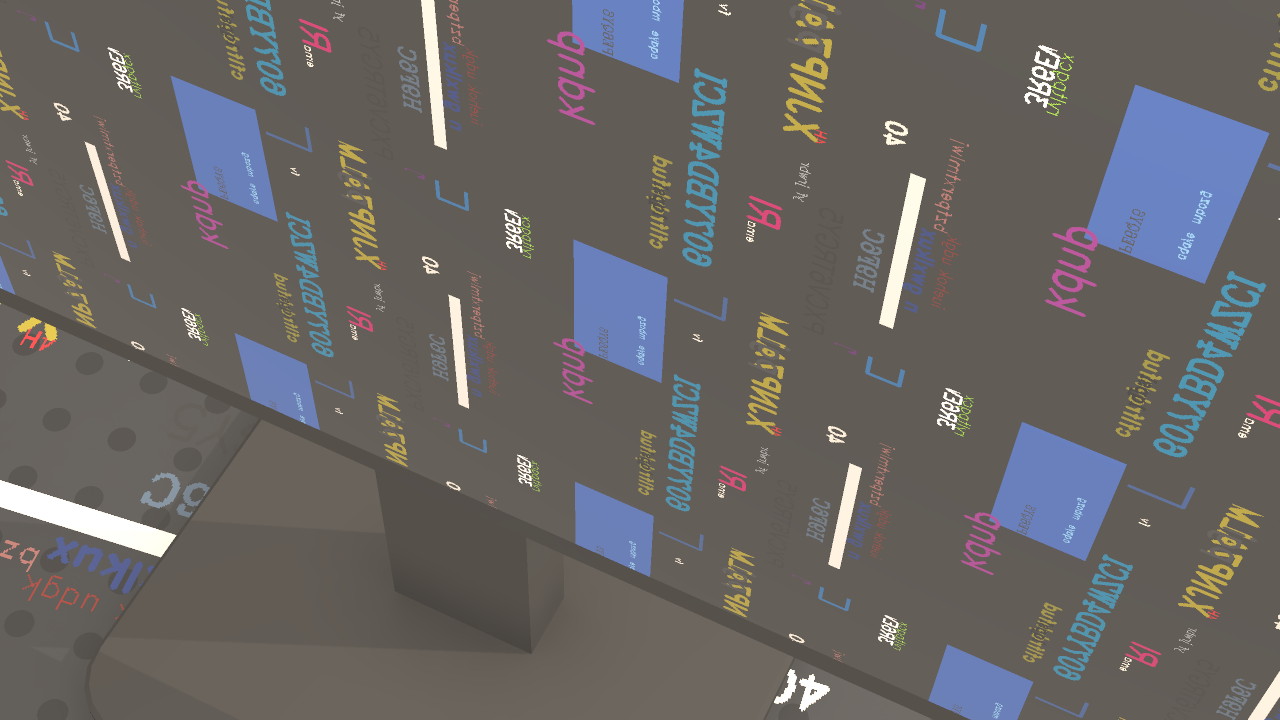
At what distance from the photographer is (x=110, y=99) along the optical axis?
532 mm

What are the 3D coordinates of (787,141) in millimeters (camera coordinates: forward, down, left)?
(420, -45, -30)

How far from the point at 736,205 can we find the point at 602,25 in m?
0.05

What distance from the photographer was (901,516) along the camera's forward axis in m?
0.51

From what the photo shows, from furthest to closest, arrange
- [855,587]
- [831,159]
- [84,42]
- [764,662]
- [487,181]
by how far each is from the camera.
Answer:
[764,662]
[855,587]
[84,42]
[487,181]
[831,159]

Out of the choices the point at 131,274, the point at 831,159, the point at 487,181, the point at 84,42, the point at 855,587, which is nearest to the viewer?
the point at 831,159

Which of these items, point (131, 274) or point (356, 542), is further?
point (356, 542)

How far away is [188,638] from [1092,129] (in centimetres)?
43.7

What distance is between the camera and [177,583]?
0.73 metres

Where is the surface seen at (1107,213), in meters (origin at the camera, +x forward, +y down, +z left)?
(0.393, -0.028, -0.090)

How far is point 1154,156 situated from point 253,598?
43.5cm

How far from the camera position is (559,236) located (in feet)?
1.59

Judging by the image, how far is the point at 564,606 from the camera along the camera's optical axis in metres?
0.72

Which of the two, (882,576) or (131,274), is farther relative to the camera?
(131,274)

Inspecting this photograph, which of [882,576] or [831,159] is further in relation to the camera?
[882,576]

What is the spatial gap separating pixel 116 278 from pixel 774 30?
285 millimetres

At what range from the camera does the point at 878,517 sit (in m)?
0.52

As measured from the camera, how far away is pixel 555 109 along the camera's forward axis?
0.45 metres

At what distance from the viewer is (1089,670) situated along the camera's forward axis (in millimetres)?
528

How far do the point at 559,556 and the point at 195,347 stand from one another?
0.15 metres

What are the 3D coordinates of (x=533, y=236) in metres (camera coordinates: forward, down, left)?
(0.491, -0.030, 0.026)

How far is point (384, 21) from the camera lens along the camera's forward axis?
1.482 ft

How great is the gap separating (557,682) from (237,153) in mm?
258
